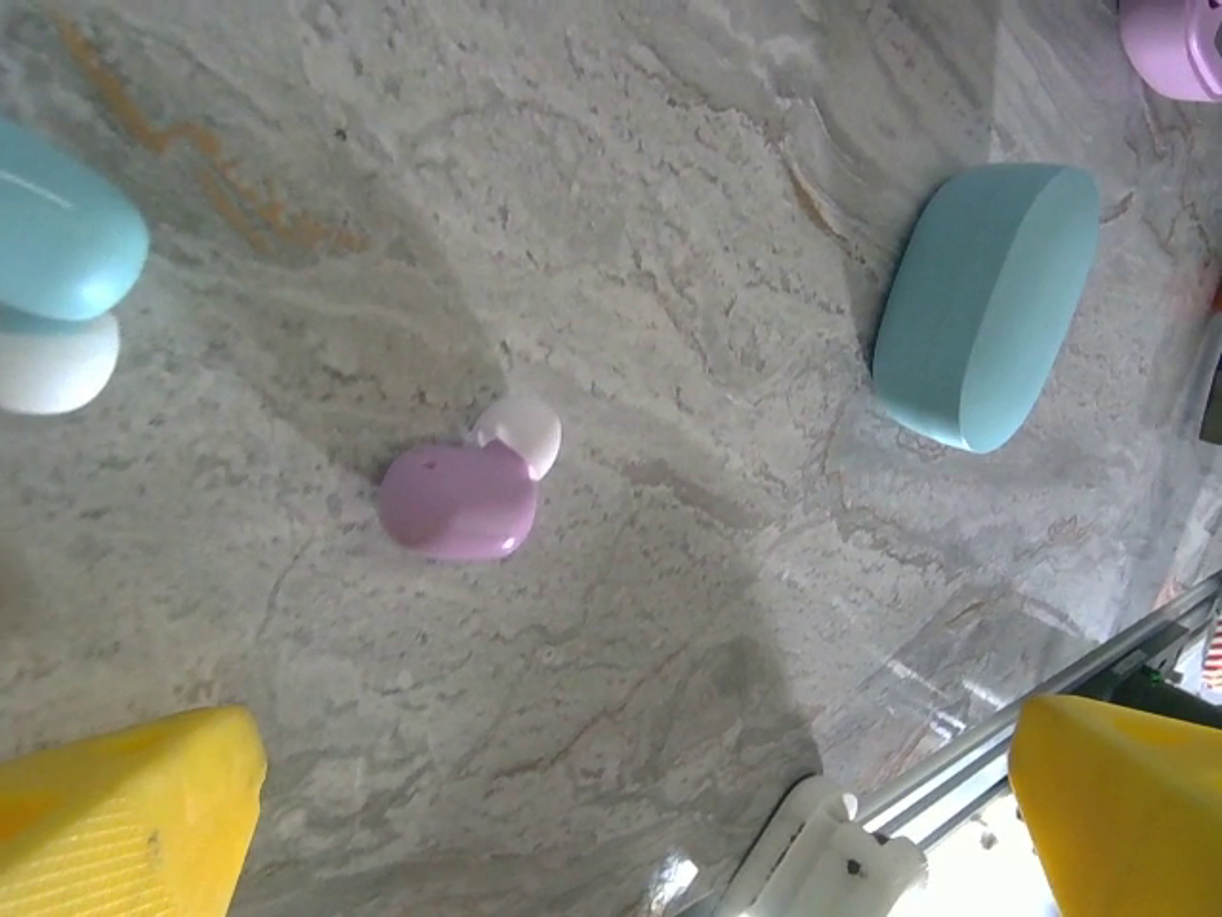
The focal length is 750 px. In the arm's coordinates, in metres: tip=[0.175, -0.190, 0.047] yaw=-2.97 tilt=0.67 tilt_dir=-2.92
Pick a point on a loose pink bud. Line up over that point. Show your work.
Loose pink bud: at (459, 501)
Going straight down, the gripper lands at: (483, 604)
Error right in the picture ≈ -0.007 m
Error up in the picture ≈ 0.025 m
Picture right, in the arm's axes = (cos(yaw), sin(yaw)) = (cos(-2.97), sin(-2.97)) = (-0.985, -0.171)
Picture up, in the arm's axes = (-sin(yaw), cos(yaw)) = (0.171, -0.985)
Move = error right × picture right + error up × picture up = -0.007 × (-0.985, -0.171) + 0.025 × (0.171, -0.985) = (0.011, -0.023) m
Goal = tip + move = (0.175, -0.190) + (0.011, -0.023) = (0.186, -0.213) m
Length of the move = √(0.011² + (-0.023)²) = 0.025 m
Already lined up (within 0.02 m)? 0.025 ≥ 0.02, so no
